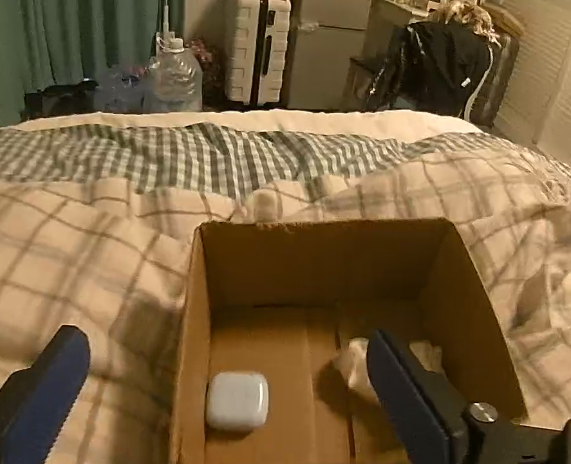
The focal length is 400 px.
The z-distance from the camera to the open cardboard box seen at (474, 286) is 28.6 cm.
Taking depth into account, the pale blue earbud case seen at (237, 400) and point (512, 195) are 39.9 cm apart.
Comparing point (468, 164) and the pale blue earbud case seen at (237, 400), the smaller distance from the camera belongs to the pale blue earbud case seen at (237, 400).
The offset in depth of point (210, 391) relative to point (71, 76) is -169.3 cm.
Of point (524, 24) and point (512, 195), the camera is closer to point (512, 195).
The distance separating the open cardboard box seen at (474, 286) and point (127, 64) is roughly 225.2 cm.
